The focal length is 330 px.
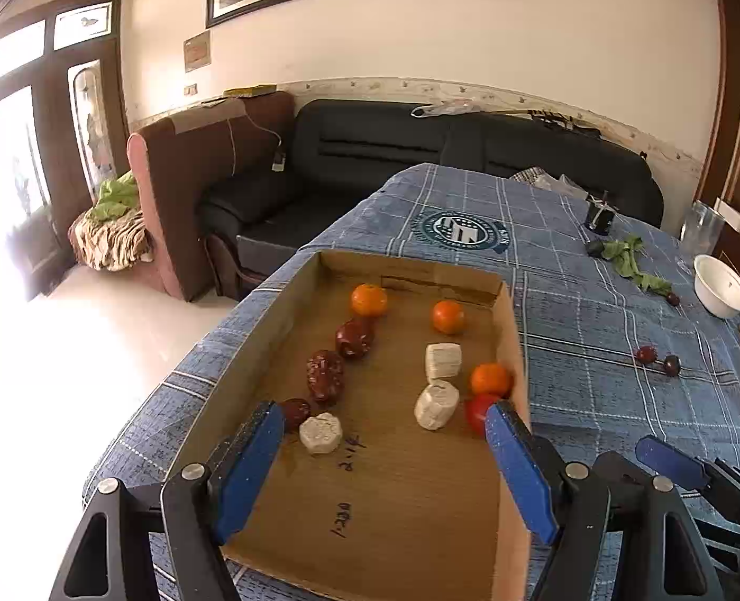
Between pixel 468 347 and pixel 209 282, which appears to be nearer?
pixel 468 347

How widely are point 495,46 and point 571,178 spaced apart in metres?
0.75

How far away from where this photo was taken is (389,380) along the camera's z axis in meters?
0.25

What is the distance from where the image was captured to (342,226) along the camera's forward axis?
1.542 ft

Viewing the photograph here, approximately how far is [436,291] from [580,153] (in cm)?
128.0

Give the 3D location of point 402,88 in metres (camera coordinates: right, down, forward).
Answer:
(0.156, -1.107, 1.427)

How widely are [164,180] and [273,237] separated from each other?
56.9 cm

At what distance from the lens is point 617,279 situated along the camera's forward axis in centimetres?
39.3

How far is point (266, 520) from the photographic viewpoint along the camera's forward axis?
0.16 m

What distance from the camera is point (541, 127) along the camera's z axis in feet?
3.75

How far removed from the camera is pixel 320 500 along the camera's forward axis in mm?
174

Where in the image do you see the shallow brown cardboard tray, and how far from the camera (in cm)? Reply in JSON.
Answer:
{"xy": [387, 517], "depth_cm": 16.6}

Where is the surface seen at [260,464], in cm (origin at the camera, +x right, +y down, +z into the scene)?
(-3.8, 5.5, 9.5)

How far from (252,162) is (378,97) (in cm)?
74.6

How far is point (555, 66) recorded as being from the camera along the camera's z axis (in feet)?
3.45

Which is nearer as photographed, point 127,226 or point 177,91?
point 127,226

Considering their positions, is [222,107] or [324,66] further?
[324,66]

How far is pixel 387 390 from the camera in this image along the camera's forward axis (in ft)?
0.80
